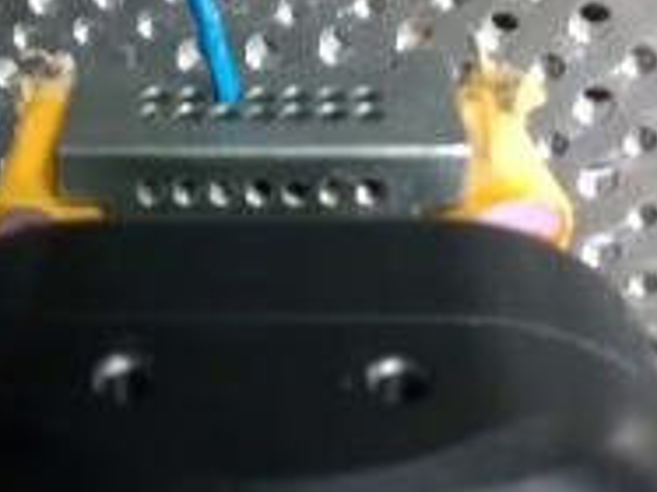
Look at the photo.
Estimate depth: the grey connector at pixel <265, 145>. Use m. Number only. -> 0.118
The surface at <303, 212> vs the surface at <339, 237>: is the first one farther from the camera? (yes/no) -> Yes
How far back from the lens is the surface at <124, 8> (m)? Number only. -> 0.278
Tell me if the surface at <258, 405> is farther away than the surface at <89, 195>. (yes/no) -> No
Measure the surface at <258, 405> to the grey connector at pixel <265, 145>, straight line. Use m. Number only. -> 0.048
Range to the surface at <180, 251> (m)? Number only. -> 0.092
